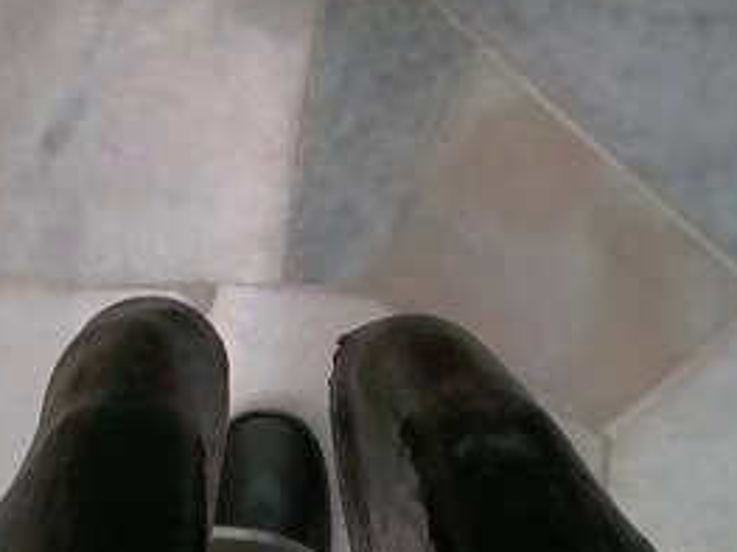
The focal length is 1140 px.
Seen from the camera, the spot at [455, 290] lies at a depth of 661 mm.
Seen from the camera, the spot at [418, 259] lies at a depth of 660 mm.
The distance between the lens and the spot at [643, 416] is 667 mm.
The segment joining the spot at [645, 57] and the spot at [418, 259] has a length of 174 mm.
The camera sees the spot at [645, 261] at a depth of 669 mm.
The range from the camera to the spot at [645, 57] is 673 mm.
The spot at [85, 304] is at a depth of 643 mm.
